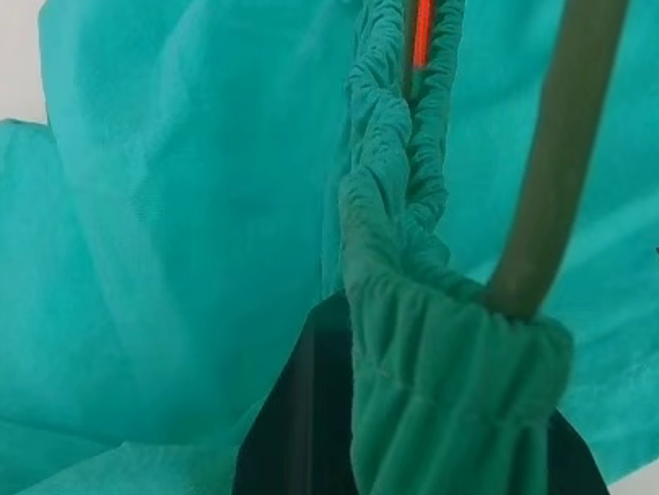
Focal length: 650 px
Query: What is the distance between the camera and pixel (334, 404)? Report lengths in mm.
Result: 65 mm
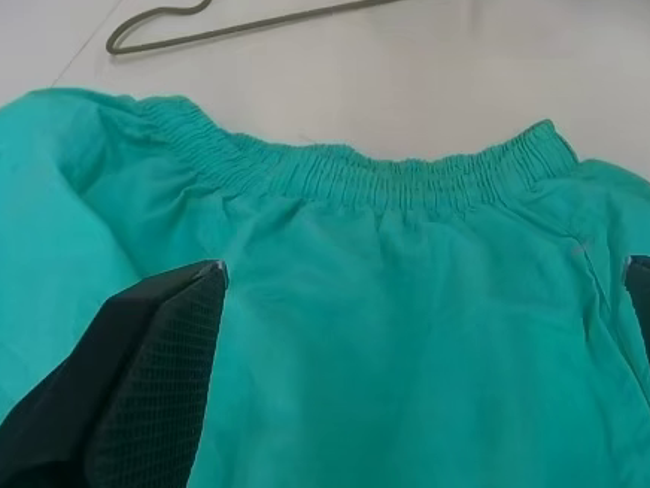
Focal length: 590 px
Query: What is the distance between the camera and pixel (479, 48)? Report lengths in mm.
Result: 344 mm
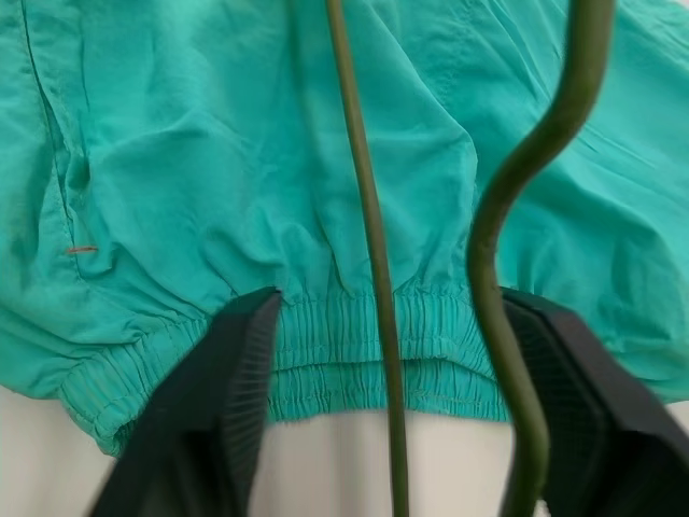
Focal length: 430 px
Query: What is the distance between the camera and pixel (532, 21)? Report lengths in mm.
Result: 191 mm
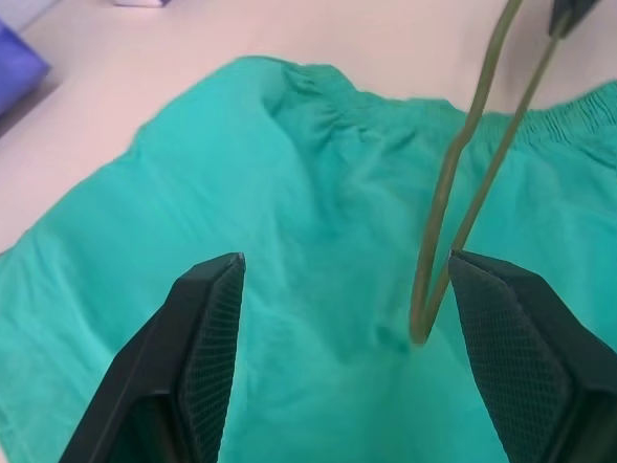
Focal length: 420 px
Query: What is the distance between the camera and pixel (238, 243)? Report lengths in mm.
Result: 242 mm
